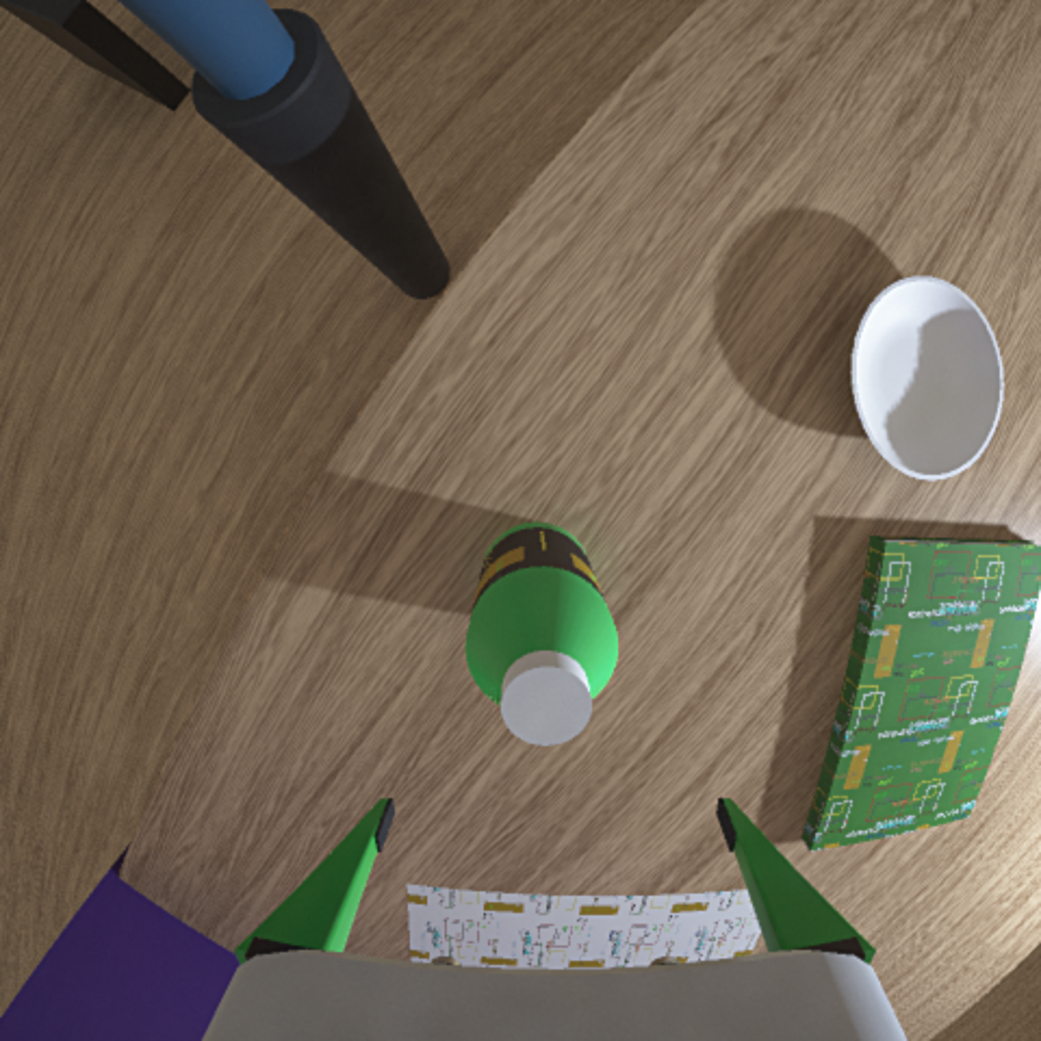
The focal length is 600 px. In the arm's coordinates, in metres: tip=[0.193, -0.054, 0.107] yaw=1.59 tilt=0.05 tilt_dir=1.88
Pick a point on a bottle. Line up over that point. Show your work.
Bottle: at (541, 634)
Where the gripper would land: (547, 713)
Offset right in the image ~ -0.001 m
Offset up in the image ~ 0.019 m
Image right, in the arm's axes = (cos(yaw), sin(yaw)) = (cos(1.59), sin(1.59)) = (-0.019, 1.000)
Image up, in the arm's axes = (-sin(yaw), cos(yaw)) = (-1.000, -0.019)
Move = offset right * image right + offset up * image up = -0.001 * (-0.019, 1.000) + 0.019 * (-1.000, -0.019) = (-0.019, -0.001) m
Goal = tip + move = (0.193, -0.054) + (-0.019, -0.001) = (0.174, -0.055) m
Length of the move = sqrt((-0.019)**2 + (-0.001)**2) = 0.019 m
Lined up already (within 0.02 m)? 0.019 < 0.02, so yes
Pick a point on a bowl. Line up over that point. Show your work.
Bowl: at (927, 378)
Where the gripper would land: (547, 713)
Offset right in the image ~ 0.250 m
Offset up in the image ~ 0.123 m
Image right, in the arm's axes = (cos(yaw), sin(yaw)) = (cos(1.59), sin(1.59)) = (-0.019, 1.000)
Image up, in the arm's axes = (-sin(yaw), cos(yaw)) = (-1.000, -0.019)
Move = offset right * image right + offset up * image up = 0.250 * (-0.019, 1.000) + 0.123 * (-1.000, -0.019) = (-0.128, 0.248) m
Goal = tip + move = (0.193, -0.054) + (-0.128, 0.248) = (0.065, 0.194) m
Length of the move = sqrt((-0.128)**2 + 0.248**2) = 0.279 m
Lined up already (within 0.02 m)? 0.279 >= 0.02, so no
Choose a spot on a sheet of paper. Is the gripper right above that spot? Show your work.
Sheet of paper: at (577, 929)
Where the gripper would land: (547, 713)
Offset right in the image ~ 0.028 m
Offset up in the image ~ -0.298 m
Image right, in the arm's axes = (cos(yaw), sin(yaw)) = (cos(1.59), sin(1.59)) = (-0.019, 1.000)
Image up, in the arm's axes = (-sin(yaw), cos(yaw)) = (-1.000, -0.019)
Move = offset right * image right + offset up * image up = 0.028 * (-0.019, 1.000) + (-0.298) * (-1.000, -0.019) = (0.297, 0.034) m
Goal = tip + move = (0.193, -0.054) + (0.297, 0.034) = (0.490, -0.020) m
Length of the move = sqrt(0.297**2 + 0.034**2) = 0.299 m
Lined up (within 0.02 m)? 0.299 >= 0.02, so no
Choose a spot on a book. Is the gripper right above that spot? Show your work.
Book: at (924, 684)
Where the gripper would land: (547, 713)
Offset right in the image ~ 0.268 m
Offset up in the image ~ -0.083 m (as if seen from straight overhead; perspective puts the point's pixel above the landing spot)
Image right, in the arm's axes = (cos(yaw), sin(yaw)) = (cos(1.59), sin(1.59)) = (-0.019, 1.000)
Image up, in the arm's axes = (-sin(yaw), cos(yaw)) = (-1.000, -0.019)
Move = offset right * image right + offset up * image up = 0.268 * (-0.019, 1.000) + (-0.083) * (-1.000, -0.019) = (0.078, 0.270) m
Goal = tip + move = (0.193, -0.054) + (0.078, 0.270) = (0.271, 0.216) m
Length of the move = sqrt(0.078**2 + 0.270**2) = 0.281 m
Lined up (within 0.02 m)? 0.281 >= 0.02, so no
